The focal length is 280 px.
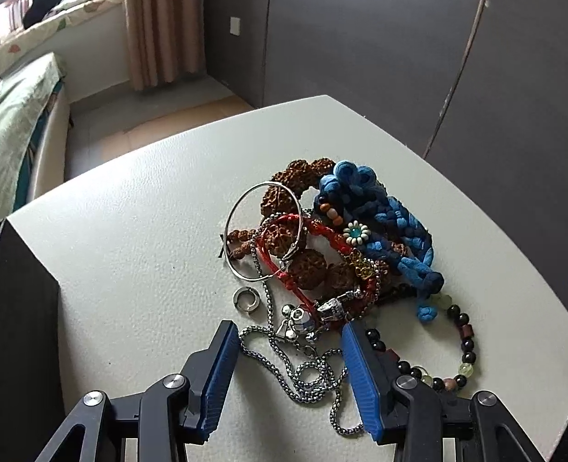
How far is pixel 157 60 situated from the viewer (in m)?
1.181

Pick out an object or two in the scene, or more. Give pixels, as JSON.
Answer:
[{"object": "small ring", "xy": [246, 299]}, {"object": "blue knotted cord bracelet", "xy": [383, 220]}, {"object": "dark bead bracelet", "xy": [470, 357]}, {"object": "silver bangle", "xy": [264, 229]}, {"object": "open black jewelry box", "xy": [15, 311]}, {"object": "silver chain", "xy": [304, 371]}]

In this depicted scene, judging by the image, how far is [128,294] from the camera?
0.130m

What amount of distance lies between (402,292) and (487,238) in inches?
3.80

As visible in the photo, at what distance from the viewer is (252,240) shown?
0.451 feet

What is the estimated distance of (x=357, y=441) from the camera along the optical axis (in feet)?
0.303

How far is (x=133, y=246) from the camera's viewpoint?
0.490 ft

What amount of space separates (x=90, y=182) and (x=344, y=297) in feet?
0.670

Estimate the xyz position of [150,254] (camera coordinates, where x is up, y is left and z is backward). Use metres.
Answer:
(-0.012, 0.076, -0.147)

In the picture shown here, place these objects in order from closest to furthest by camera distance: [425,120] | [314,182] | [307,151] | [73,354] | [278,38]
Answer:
[73,354]
[314,182]
[307,151]
[425,120]
[278,38]

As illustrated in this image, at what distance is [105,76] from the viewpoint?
115.7 centimetres

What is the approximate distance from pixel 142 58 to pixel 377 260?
153.5 centimetres

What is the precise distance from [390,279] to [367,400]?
0.072 metres

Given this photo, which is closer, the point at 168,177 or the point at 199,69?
the point at 168,177

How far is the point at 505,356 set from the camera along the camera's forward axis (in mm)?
113

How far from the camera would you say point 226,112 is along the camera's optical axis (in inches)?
45.52

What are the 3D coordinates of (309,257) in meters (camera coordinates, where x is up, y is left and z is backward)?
(-0.012, -0.012, -0.128)

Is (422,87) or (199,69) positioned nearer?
(422,87)
